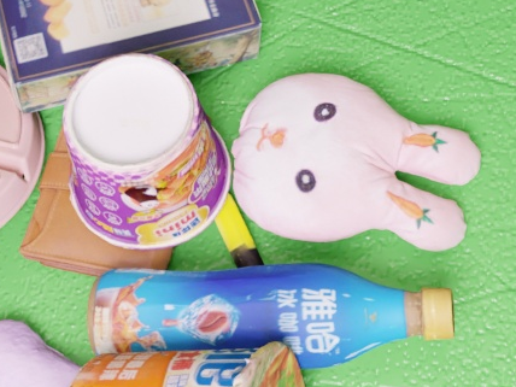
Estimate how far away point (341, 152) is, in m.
0.70
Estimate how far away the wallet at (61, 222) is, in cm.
77.5
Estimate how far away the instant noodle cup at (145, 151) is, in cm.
71.2
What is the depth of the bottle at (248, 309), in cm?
67.8
